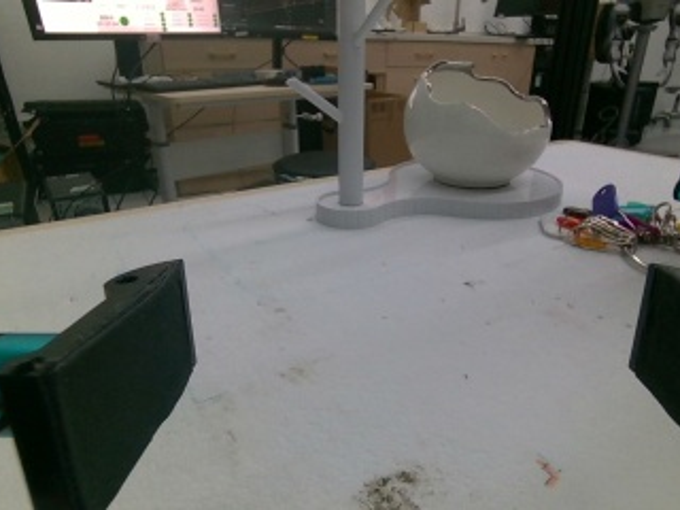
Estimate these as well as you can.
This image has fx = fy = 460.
Prompt: Does the post @ (x=351, y=100) appear closer to the camera than point (x=35, y=52) in this picture? Yes or no?
Response: yes

Prompt: Depth reading at the bowl @ (x=477, y=126), in m?
Response: around 0.37 m

Prompt: What is the depth value of point (x=71, y=164), in m?
Response: around 2.29 m

Prompt: Which one is more in the foreground, point (x=54, y=66) or point (x=275, y=209)?
Response: point (x=275, y=209)

Prompt: what is distance of point (x=579, y=103) to the camera
(Unit: m)
Response: around 3.03 m

Prompt: Depth-wise, which is further back, point (x=26, y=39) or point (x=313, y=268)?
Response: point (x=26, y=39)

